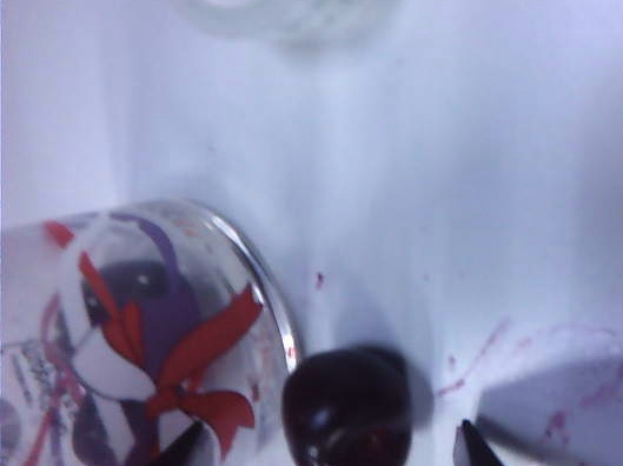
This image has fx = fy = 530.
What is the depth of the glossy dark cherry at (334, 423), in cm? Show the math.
Physical size ≈ 2.4 cm
Opposite edges: (284, 423), (410, 423)
Size in pixels = 410 − 284 = 126 px
Distance from the camera = focal length × physical size ÷ size in pixels = 530 × 2.4 ÷ 126 = 10.1 cm
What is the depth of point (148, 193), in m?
0.151
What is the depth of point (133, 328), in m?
0.094
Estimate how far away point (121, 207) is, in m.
0.120
